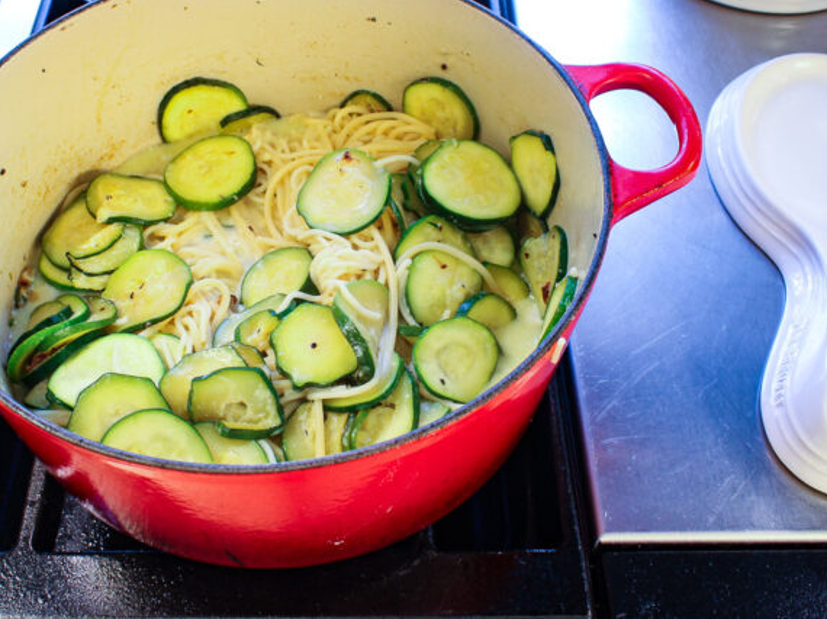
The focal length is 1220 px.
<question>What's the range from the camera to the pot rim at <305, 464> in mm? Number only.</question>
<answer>393</answer>
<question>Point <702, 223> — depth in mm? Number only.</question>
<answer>581</answer>
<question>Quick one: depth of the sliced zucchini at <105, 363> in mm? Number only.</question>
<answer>519</answer>
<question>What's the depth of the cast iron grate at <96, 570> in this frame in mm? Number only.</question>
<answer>478</answer>
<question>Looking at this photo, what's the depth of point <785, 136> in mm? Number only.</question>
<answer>591</answer>
